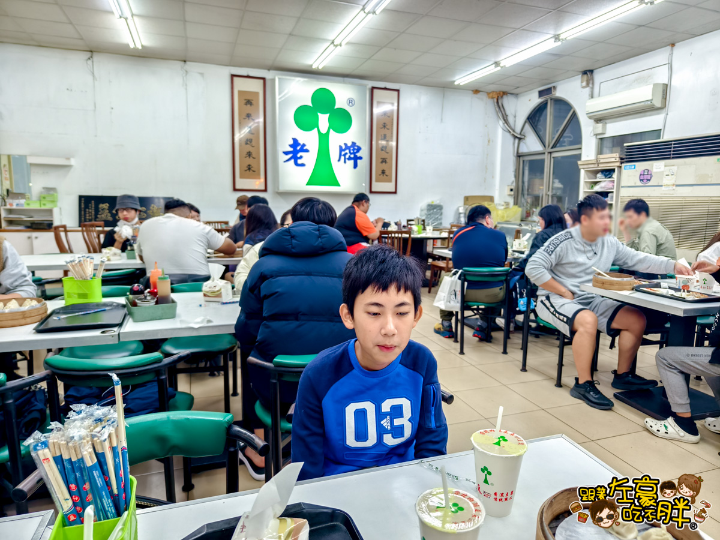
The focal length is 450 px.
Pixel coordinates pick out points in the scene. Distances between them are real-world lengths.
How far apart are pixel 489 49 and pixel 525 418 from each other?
5510 millimetres

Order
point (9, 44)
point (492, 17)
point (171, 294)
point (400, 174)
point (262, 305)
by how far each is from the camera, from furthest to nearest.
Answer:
point (400, 174) > point (9, 44) > point (492, 17) > point (171, 294) > point (262, 305)

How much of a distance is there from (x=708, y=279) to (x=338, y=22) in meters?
4.80

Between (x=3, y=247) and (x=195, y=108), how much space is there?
213 inches

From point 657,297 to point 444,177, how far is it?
655 cm

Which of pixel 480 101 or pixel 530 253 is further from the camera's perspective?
pixel 480 101

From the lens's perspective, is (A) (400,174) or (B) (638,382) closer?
(B) (638,382)

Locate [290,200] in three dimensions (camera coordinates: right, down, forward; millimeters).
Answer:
(-1239, -1239, 7977)

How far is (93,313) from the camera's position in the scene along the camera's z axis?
215 centimetres

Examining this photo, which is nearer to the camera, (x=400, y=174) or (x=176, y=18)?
(x=176, y=18)

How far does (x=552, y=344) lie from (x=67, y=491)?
437cm

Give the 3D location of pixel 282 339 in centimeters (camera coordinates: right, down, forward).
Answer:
(-33, 30, 191)

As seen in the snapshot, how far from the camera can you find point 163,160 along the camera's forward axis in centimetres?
719

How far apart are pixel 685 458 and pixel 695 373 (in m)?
0.46

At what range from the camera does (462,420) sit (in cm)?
276

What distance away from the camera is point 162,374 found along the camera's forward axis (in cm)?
166

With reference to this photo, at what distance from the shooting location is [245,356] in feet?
7.45

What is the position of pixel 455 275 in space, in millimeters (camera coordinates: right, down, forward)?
(869, 52, 4078)

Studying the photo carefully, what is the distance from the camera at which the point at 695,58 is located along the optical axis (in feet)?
18.7

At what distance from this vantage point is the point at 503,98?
9.00m

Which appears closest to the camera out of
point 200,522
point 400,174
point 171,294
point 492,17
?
point 200,522

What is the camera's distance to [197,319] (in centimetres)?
218

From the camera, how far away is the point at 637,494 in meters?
0.58
